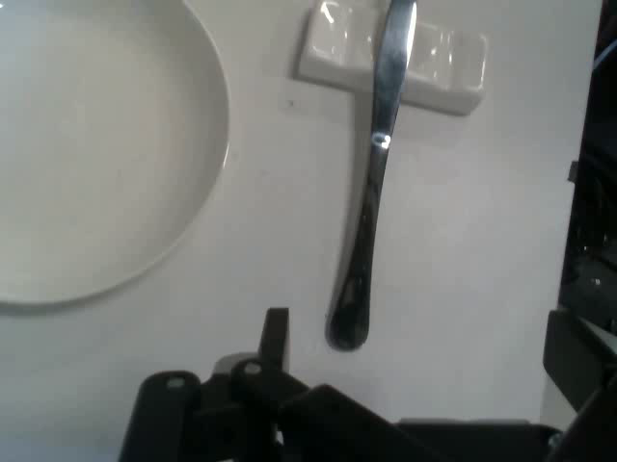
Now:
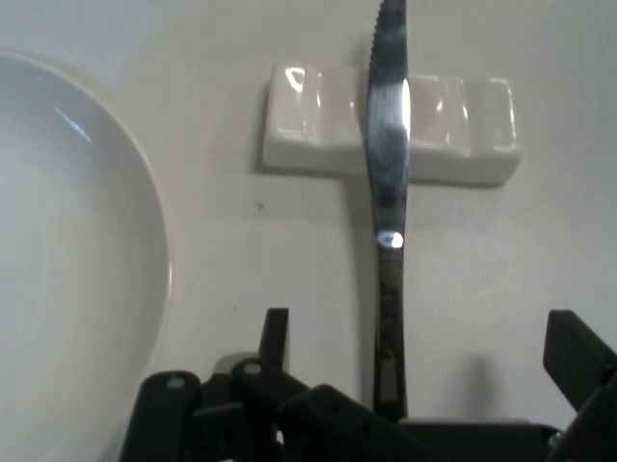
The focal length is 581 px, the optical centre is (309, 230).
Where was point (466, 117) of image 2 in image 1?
[450, 61]
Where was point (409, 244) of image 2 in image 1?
[393, 148]
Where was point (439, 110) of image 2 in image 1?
[432, 52]
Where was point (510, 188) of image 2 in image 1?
[473, 118]
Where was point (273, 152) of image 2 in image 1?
[306, 64]
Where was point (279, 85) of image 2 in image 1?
[318, 13]
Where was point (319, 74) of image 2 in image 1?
[350, 9]
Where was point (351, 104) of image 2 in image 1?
[369, 38]
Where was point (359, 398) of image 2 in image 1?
[341, 246]
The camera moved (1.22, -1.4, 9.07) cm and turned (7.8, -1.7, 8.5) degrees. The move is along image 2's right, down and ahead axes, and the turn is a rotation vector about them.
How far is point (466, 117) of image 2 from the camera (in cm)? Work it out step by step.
In image 1: (450, 61)
Lens distortion: small
With the camera's turn undone = (450, 61) rotated by (-7.8, 1.7, -8.5) degrees = (443, 123)
Parallax in x = 443 − 466 = -23 px
Pixels from centre = 443 − 309 = 134 px
Depth = (focal length × move right − pixels from centre × move ahead) / parallax = (581 × 1.22 − 134 × 9.07) / (-23) = (708.82 − 1215.38) / (-23) = -506.56 / (-23) = 22.0 cm
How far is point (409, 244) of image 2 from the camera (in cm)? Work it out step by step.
In image 1: (393, 148)
Lens distortion: small
With the camera's turn undone = (393, 148) rotated by (-7.8, 1.7, -8.5) degrees = (402, 214)
Parallax in y = 214 − 244 = -30 px
Pixels from centre = 214 − 230 = -16 px
Depth = (focal length × move down − pixels from centre × move ahead) / parallax = (581 × (-1.4) − (-16) × 9.07) / (-30) = (-813.4 − (-145.12)) / (-30) = -668.28 / (-30) = 22.3 cm
